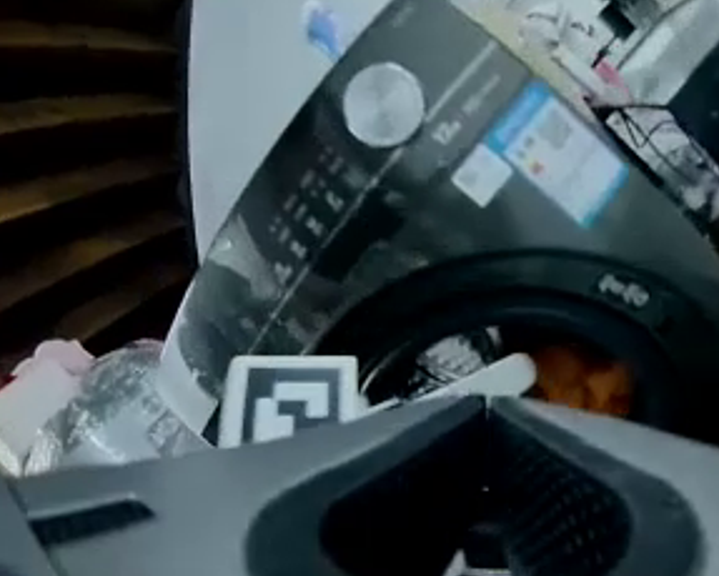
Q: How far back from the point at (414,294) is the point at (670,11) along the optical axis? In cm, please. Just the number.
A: 30.0
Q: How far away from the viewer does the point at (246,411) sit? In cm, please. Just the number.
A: 20.1
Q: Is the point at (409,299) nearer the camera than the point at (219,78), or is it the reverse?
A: point at (409,299)
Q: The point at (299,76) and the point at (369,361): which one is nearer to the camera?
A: point at (369,361)
